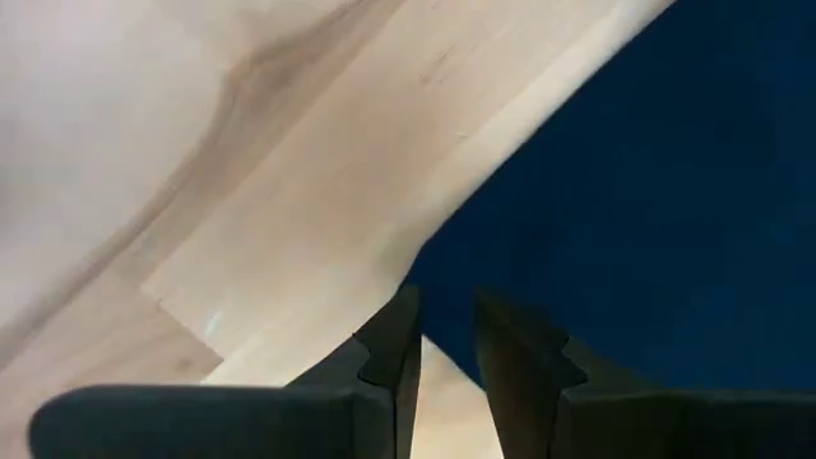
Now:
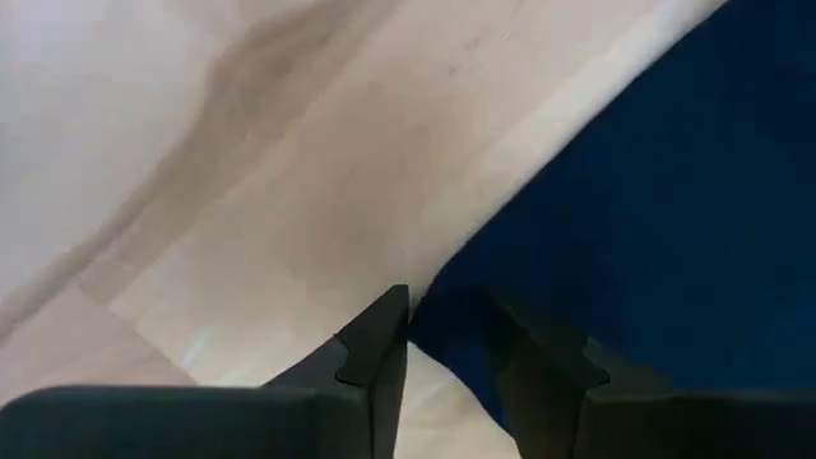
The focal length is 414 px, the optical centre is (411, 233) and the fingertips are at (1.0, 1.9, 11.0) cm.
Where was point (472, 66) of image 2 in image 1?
[442, 77]
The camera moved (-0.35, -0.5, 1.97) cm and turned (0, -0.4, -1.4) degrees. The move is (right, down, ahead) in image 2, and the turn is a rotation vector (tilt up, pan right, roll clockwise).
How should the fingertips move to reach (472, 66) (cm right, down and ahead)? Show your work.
In image 1: (442, 77)
Lens distortion: small
With the camera's turn undone = (442, 77) rotated by (0, 0.4, 1.4) degrees = (449, 78)
Shift in x = 449 - 472 = -23 px
Pixels from centre = 449 - 411 = 38 px
Depth = (focal length · move right - pixels from centre · move ahead) / shift = (414 · (-0.35) - 38 · 1.97) / (-23) = (-144.9 - 74.86) / (-23) = -219.76 / (-23) = 9.6 cm
Right of the camera = (x - centre x) · depth / focal length = (472 - 411) · 9.6 / 414 = 1.4 cm
Down from the camera = (y - centre y) · depth / focal length = (66 - 233) · 9.6 / 414 = -3.9 cm
Offset = (right, down, depth) - fingertips = (1.4, -3.9, 9.6) - (1.0, 1.9, 11.0) = (0.4, -5.8, -1.4) cm
Between the fingers? no
